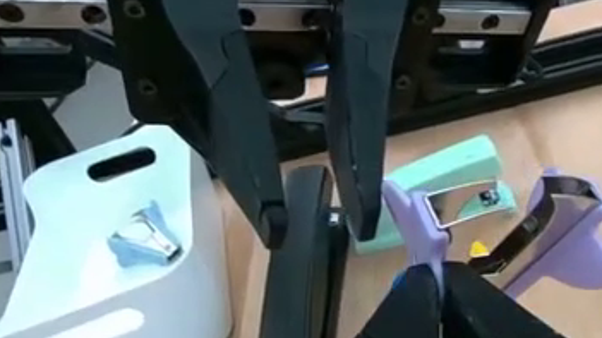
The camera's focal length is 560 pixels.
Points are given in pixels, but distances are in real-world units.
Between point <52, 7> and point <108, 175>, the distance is 345 millimetres.
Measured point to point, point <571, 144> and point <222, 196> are 304 millimetres apart.
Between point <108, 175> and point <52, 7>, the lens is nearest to point <52, 7>.
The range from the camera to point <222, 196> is 516 millimetres.
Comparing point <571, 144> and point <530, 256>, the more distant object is point <571, 144>.
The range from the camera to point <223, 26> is 139 millimetres.
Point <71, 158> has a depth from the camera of 484 millimetres.
